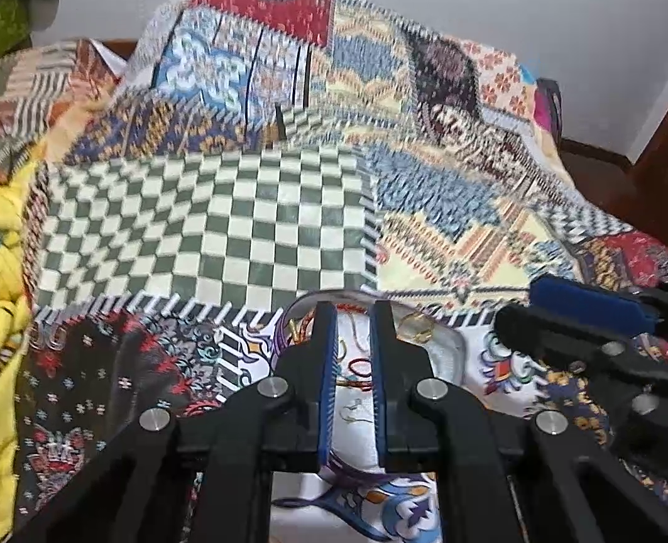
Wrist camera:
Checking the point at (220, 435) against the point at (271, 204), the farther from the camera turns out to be the point at (271, 204).
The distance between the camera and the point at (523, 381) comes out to 9.2 inches.
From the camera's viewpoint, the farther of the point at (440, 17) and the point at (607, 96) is the point at (607, 96).
